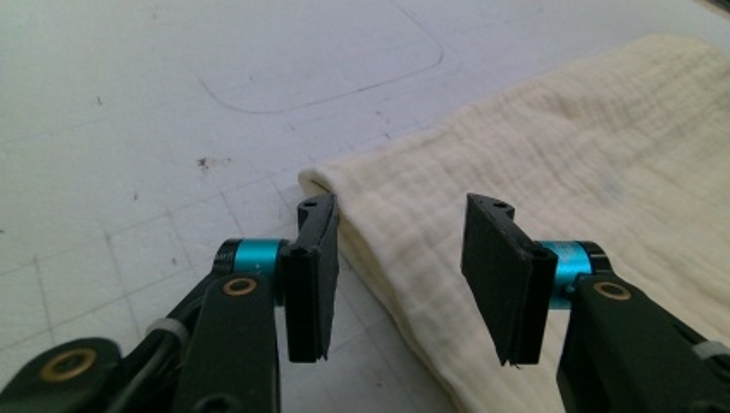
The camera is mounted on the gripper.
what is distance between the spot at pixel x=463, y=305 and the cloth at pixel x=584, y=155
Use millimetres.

Approx. 120 mm

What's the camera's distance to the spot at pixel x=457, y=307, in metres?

Approx. 0.133 m

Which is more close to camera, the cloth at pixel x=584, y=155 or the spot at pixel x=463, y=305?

The spot at pixel x=463, y=305

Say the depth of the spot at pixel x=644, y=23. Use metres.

Approx. 0.319 m

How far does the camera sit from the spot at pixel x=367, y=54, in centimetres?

Approx. 21.6 cm

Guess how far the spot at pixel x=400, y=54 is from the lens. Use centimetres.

Approx. 22.2 cm

